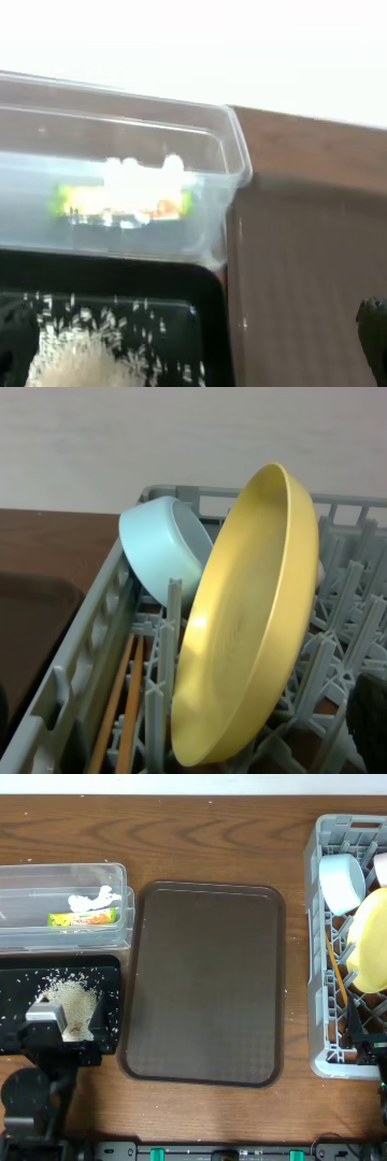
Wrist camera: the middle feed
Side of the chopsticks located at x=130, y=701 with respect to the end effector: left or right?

Left!

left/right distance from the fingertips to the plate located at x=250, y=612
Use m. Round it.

0.05 meters right or so.

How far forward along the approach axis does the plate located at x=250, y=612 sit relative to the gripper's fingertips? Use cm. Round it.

Roughly 14 centimeters ahead of the tips.

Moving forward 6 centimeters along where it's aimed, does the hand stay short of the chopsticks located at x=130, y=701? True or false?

true

